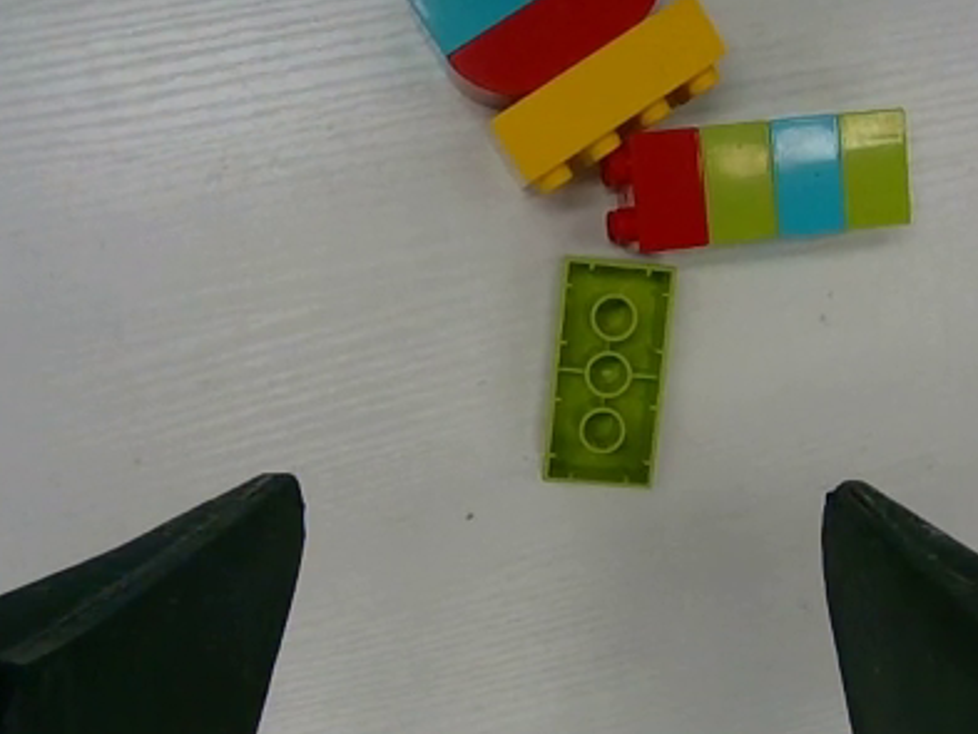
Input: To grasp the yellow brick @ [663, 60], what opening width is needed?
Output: 1.9 cm
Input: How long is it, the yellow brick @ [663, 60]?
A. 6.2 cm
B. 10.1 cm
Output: A. 6.2 cm
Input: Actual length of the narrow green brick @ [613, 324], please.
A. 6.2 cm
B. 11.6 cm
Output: A. 6.2 cm
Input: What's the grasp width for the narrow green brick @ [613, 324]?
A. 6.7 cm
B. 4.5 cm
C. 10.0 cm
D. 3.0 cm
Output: D. 3.0 cm
